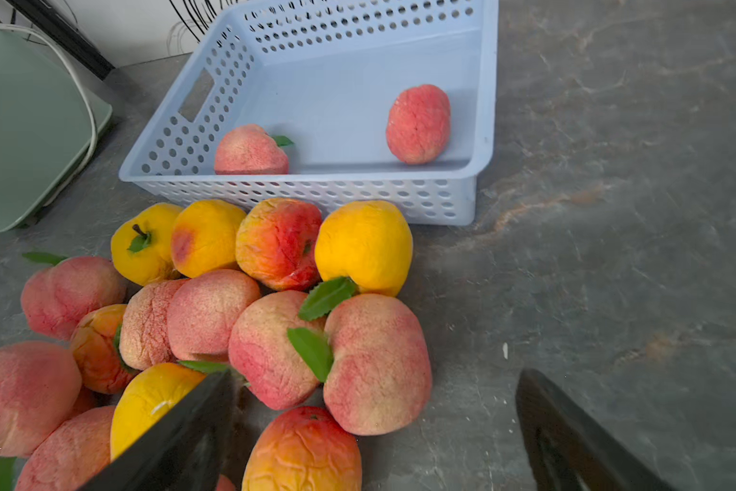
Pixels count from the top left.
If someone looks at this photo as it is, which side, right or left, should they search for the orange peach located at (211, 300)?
left
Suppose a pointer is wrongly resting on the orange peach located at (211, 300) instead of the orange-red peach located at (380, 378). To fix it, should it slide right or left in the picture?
right
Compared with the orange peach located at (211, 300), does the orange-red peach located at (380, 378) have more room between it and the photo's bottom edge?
no
